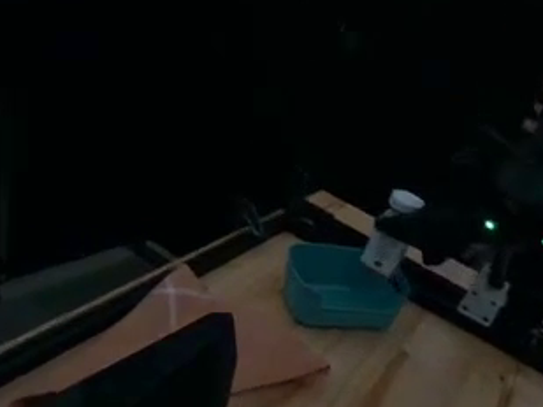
distance to the surface at 361,244 minus distance to the surface at 266,355: 308 mm
the surface at 292,214 compared to the surface at 34,358, nearer: the surface at 34,358
the surface at 257,358 z-depth: 562 mm
the surface at 361,290 to the surface at 266,355 straight line: 222 mm
the surface at 174,358 camera distance: 85 mm
camera range to the surface at 361,290: 747 mm
distance between the surface at 361,244 and the surface at 257,358: 359 mm
